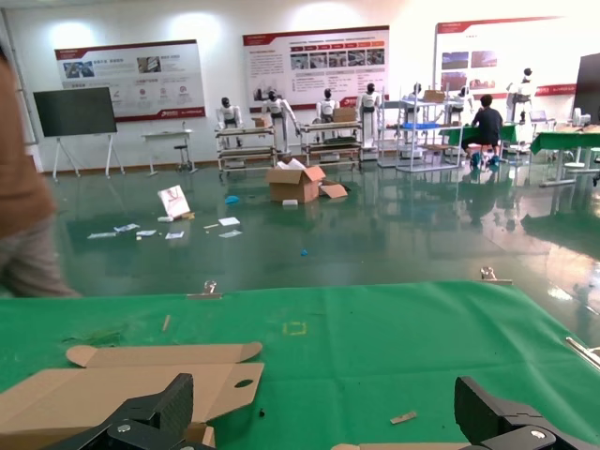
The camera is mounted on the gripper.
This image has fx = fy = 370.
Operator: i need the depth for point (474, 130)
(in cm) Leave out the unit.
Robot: 562
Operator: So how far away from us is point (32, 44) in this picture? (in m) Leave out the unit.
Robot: 5.86
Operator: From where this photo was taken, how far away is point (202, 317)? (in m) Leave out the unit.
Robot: 0.68
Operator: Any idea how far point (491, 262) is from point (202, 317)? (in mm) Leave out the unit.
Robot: 2674
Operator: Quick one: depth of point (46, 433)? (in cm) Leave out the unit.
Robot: 38
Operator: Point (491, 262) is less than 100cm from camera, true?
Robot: no
